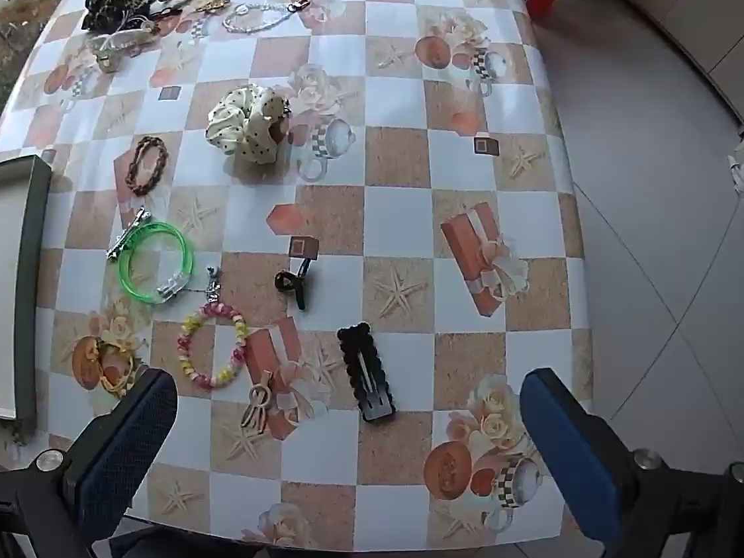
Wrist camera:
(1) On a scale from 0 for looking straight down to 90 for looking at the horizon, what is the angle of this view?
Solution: 12°.
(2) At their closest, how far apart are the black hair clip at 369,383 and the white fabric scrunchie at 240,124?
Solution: 16.5 cm.
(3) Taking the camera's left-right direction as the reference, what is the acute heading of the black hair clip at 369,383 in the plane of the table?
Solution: 71°.
